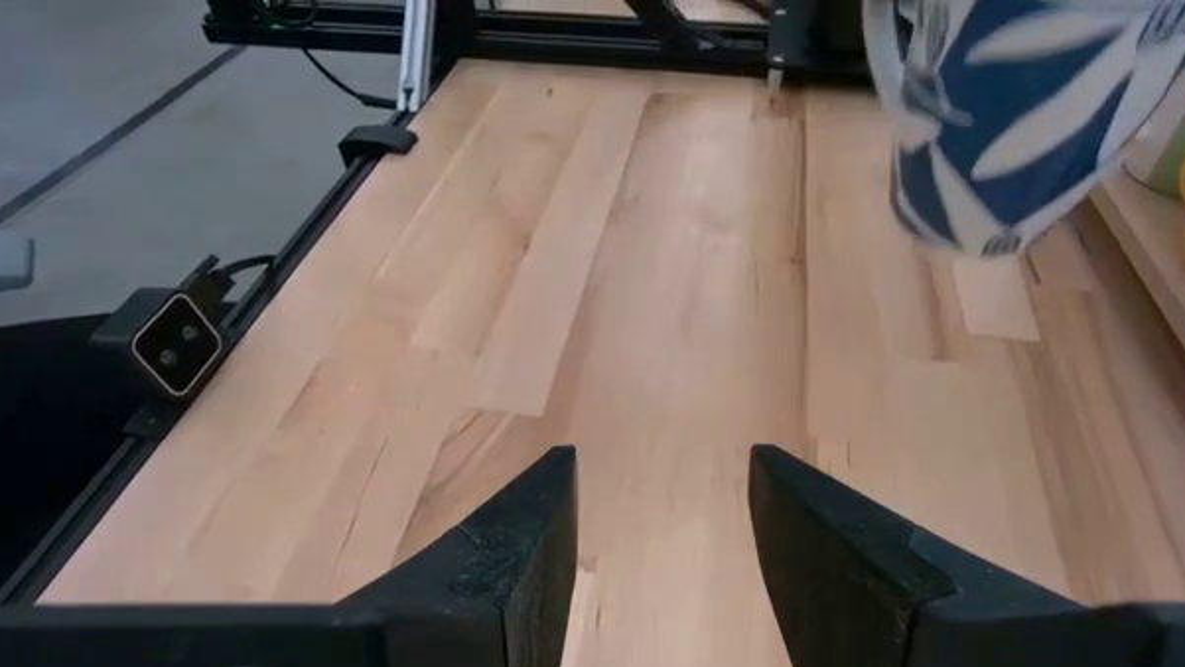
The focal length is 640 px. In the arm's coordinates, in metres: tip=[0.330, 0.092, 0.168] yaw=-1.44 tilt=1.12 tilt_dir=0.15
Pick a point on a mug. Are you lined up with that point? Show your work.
Mug: pixel (1020, 81)
Spot straight below the gripper: below the picture
Offset right in the picture: about 0.120 m
Offset up in the picture: about 0.144 m
Picture right, in the arm's axes = (cos(yaw), sin(yaw)) = (cos(-1.44), sin(-1.44)) = (0.130, -0.991)
Picture up, in the arm's axes = (-sin(yaw), cos(yaw)) = (0.991, 0.130)
Move = offset right * picture right + offset up * picture up = 0.120 * (0.130, -0.991) + 0.144 * (0.991, 0.130) = (0.158, -0.100) m
Goal = tip + move = (0.330, 0.092) + (0.158, -0.100) = (0.488, -0.008) m
Distance to move = sqrt(0.158^2 + (-0.100)^2) = 0.187 m
Lined up (within 0.02 m)? 0.187 >= 0.02, so no
